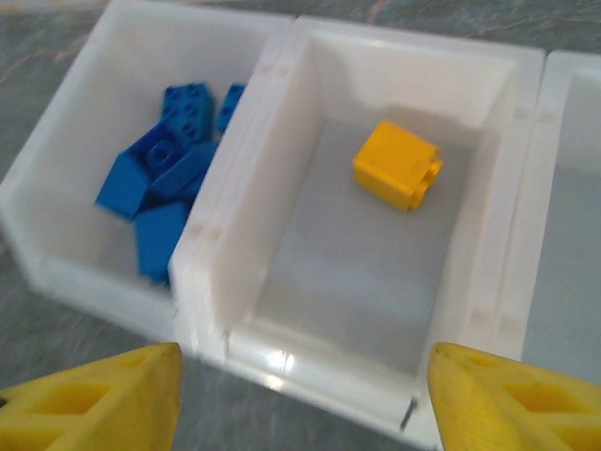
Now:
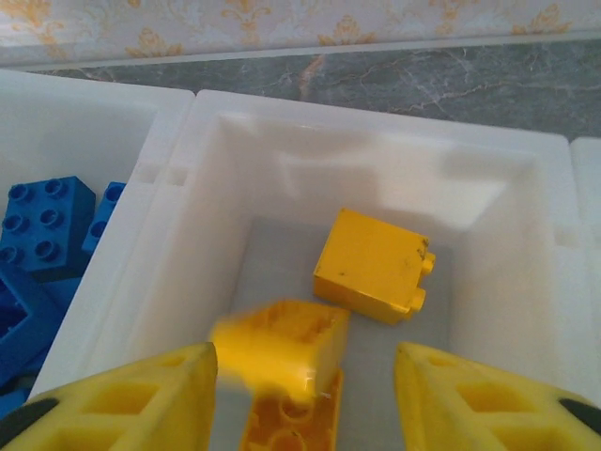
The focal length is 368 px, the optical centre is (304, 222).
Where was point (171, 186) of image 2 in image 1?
[280, 77]
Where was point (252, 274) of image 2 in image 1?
[320, 157]
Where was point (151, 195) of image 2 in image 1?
[269, 82]
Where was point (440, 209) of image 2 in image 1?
[457, 111]
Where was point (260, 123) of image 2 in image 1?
[336, 41]
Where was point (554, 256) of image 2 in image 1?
[511, 128]
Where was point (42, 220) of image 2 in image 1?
[185, 110]
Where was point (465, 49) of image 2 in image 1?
out of view
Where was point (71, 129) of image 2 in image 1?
[212, 45]
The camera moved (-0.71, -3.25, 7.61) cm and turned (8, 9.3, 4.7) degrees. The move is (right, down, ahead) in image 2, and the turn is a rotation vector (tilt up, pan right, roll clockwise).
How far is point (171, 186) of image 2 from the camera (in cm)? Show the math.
Same point in image 1: (280, 77)
Lens distortion: small
Corrected for the turn = (280, 77) rotated by (-8, -9.3, -4.7) degrees = (212, 136)
Parallax in y = 136 - 186 = -50 px
Pixels from centre = 136 - 222 = -86 px
Depth = (focal length × move down - pixels from centre × move ahead) / parallax = (368 × (-3.25) - (-86) × 7.61) / (-50) = (-1196 - (-654.46)) / (-50) = -541.54 / (-50) = 10.8 cm
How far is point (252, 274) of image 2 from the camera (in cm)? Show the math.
Same point in image 1: (320, 157)
Lens distortion: small
Corrected for the turn = (320, 157) rotated by (-8, -9.3, -4.7) degrees = (257, 210)
Parallax in y = 210 - 274 = -64 px
Pixels from centre = 210 - 222 = -12 px
Depth = (focal length × move down - pixels from centre × move ahead) / parallax = (368 × (-3.25) - (-12) × 7.61) / (-64) = (-1196 - (-91.32)) / (-64) = -1104.68 / (-64) = 17.3 cm
